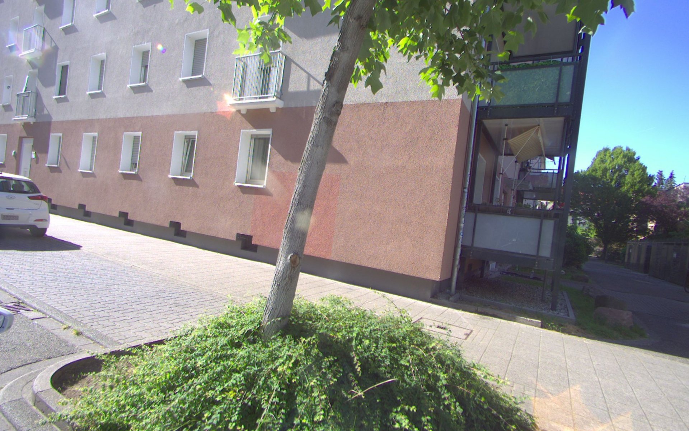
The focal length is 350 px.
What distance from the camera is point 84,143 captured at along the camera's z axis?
13587 millimetres

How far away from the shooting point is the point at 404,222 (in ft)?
22.7

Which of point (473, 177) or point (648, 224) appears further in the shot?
point (648, 224)

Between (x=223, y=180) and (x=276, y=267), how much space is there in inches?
113

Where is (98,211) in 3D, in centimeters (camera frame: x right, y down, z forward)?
(-886, -47, 1270)

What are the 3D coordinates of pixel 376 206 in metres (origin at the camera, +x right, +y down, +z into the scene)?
(0.61, -0.36, 7.23)

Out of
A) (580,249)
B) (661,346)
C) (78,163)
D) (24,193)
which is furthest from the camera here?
(580,249)

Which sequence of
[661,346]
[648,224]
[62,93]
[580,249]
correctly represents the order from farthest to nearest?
[648,224], [580,249], [62,93], [661,346]

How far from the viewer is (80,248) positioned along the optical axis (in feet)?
27.0

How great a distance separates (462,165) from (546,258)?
91.7 inches

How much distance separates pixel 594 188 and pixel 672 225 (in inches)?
325

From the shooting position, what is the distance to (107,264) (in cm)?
702

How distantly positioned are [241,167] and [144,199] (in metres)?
4.19

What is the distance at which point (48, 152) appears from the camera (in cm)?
1494

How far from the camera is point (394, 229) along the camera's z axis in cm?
701

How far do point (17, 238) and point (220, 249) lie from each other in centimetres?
472

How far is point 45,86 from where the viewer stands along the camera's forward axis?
15.4m

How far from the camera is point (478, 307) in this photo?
6.41m

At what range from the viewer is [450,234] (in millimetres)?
6824

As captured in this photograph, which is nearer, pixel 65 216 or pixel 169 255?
pixel 169 255

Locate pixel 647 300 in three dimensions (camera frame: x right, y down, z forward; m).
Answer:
(9.38, 2.24, 11.01)

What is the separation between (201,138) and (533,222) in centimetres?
871

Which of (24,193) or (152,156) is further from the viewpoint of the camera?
(152,156)
